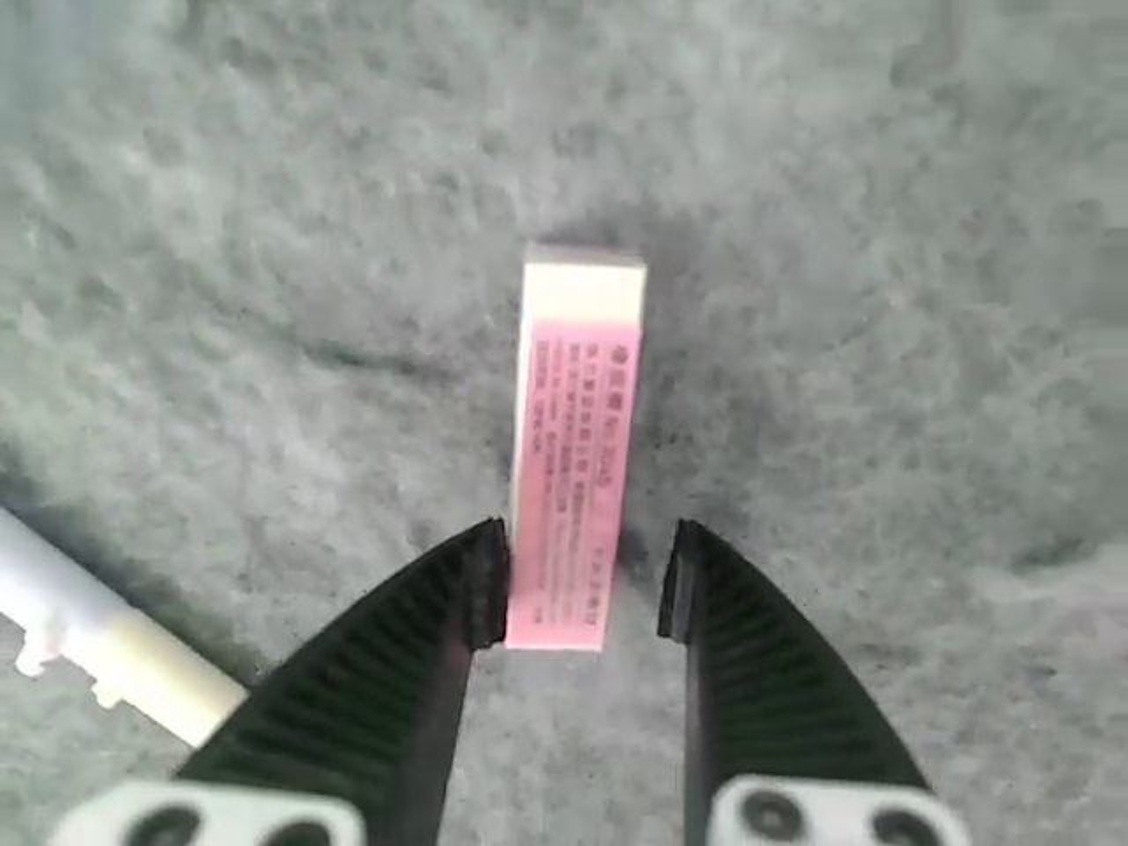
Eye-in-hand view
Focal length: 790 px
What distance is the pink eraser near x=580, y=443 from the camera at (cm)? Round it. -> 12
